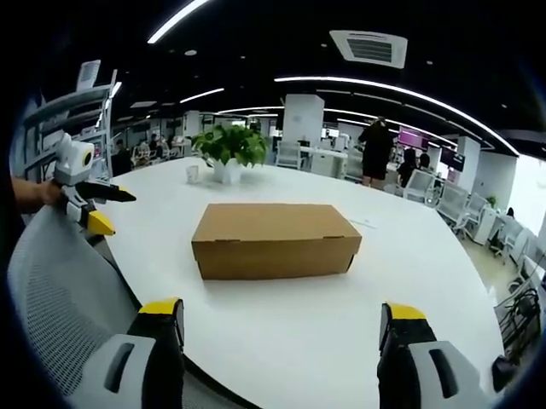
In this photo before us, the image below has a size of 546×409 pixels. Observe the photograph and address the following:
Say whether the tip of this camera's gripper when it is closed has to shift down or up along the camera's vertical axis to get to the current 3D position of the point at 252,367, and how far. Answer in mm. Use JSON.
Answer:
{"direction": "down", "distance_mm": 135}

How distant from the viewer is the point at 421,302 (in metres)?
0.26

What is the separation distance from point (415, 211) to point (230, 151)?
96.8 centimetres

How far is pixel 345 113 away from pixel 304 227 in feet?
21.25

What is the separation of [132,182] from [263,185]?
88.9 cm

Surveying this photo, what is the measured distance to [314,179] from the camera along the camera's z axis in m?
1.07

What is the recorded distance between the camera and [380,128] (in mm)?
2214

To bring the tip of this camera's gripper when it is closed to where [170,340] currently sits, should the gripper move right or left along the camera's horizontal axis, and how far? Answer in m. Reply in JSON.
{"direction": "left", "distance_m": 0.065}

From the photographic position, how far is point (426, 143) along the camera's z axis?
2320 millimetres

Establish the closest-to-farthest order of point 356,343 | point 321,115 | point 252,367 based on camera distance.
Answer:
point 252,367 → point 356,343 → point 321,115

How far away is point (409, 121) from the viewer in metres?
4.38

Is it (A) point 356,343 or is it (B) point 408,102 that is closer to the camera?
(A) point 356,343

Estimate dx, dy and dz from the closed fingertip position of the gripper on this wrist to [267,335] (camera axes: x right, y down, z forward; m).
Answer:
(-0.031, 0.111, 0.091)

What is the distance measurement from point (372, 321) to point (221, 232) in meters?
0.30

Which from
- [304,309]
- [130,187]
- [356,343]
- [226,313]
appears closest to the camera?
[356,343]

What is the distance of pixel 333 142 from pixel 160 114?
19.588 ft

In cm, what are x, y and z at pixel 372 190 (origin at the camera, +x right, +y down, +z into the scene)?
(56.9, -17.7, 101.2)

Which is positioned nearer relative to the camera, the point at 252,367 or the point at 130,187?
the point at 252,367

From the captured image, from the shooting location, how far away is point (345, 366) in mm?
171

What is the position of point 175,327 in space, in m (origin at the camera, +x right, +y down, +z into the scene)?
(-0.056, 0.058, 0.071)

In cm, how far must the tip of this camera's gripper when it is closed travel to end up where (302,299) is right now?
18.1

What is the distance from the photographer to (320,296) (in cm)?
29.2

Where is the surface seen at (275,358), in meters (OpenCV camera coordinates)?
(-0.008, 0.184, 0.186)

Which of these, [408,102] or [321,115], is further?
[321,115]

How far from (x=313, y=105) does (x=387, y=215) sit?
555.0cm

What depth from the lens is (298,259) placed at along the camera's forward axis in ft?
1.01

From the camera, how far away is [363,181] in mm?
2689
